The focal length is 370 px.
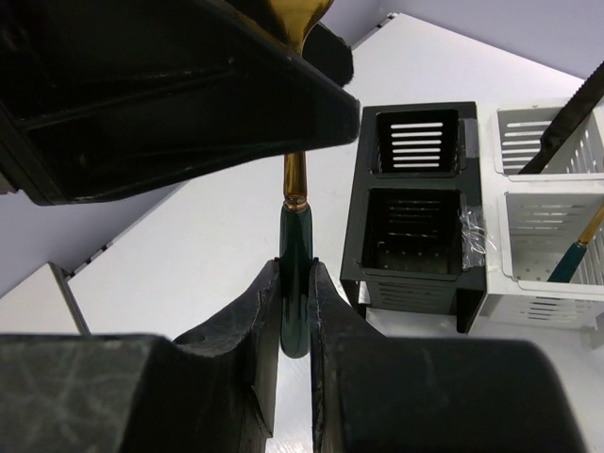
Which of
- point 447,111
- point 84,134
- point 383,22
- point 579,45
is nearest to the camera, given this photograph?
point 84,134

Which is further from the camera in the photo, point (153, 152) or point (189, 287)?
point (189, 287)

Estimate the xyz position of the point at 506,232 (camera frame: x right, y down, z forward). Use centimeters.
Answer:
(14.7, 0.6, 27.4)

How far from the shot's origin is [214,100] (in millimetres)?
90

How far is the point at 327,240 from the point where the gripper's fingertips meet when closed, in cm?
31.1

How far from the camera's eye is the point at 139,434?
1.36 inches

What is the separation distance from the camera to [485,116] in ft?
1.094

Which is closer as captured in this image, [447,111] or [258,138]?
[258,138]

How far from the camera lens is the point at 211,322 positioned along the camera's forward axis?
0.285 feet

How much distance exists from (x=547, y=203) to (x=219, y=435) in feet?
1.023

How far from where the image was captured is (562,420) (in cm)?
2.9

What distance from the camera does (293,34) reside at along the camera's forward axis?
9.3 cm

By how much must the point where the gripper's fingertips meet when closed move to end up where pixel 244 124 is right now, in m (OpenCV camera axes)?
(-0.011, -0.044, -0.054)

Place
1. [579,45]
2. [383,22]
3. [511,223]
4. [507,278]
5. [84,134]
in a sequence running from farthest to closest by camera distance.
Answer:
[383,22], [579,45], [511,223], [507,278], [84,134]

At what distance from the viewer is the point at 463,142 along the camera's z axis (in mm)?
324

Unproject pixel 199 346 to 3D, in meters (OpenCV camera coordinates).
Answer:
(-0.020, 0.022, 0.067)

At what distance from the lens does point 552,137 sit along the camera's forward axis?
0.327 m

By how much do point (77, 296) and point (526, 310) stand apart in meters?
0.546

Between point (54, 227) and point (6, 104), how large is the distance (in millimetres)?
539

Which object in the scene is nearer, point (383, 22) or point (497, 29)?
point (497, 29)

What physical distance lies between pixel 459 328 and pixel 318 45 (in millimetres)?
328

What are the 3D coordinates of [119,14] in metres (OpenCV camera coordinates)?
(-0.040, -0.044, 0.077)

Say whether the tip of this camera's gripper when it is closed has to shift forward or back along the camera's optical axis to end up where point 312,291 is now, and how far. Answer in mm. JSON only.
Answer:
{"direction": "back", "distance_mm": 40}

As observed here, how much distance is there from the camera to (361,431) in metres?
0.029

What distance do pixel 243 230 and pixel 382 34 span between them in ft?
1.364

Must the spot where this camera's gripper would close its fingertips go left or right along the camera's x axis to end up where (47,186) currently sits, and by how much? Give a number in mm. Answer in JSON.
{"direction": "left", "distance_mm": 58}
